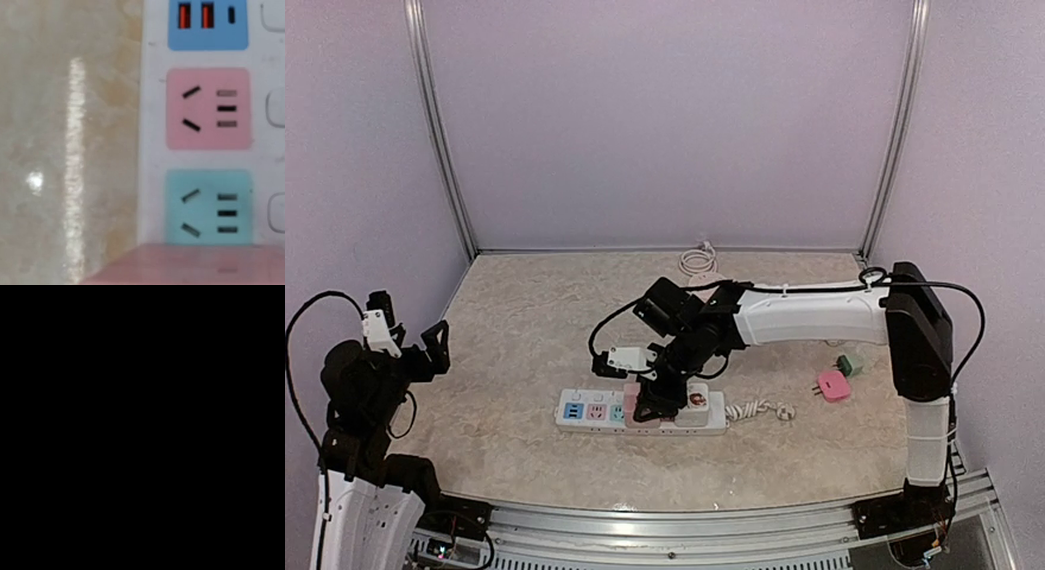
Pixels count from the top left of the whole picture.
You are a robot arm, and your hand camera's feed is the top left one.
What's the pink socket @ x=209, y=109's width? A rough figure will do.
It's about 3 centimetres across.
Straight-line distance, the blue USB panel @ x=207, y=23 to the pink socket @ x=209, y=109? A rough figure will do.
The distance is about 4 centimetres.
